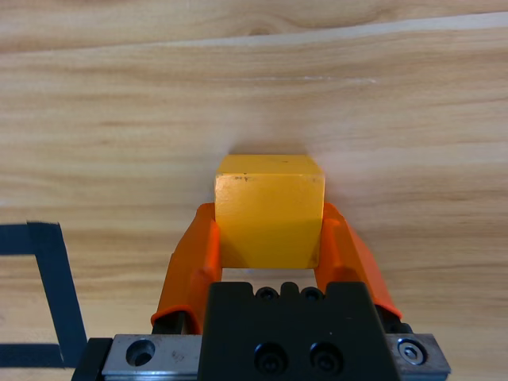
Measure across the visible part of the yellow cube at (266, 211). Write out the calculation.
Physical span: about 4.2 cm
Edge pixels: (215, 211), (322, 211)
Span in pixels = 322 - 215 = 107 px
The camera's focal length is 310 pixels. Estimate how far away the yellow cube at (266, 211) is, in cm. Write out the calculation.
Depth = focal length * physical span / span in pixels = 310 * 4.2 / 107 = 12.2 cm
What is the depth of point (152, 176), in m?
0.16
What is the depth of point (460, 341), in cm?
17.3
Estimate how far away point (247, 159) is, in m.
0.14
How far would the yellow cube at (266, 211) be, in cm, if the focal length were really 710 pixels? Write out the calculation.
Depth = focal length * physical span / span in pixels = 710 * 4.2 / 107 = 27.9 cm
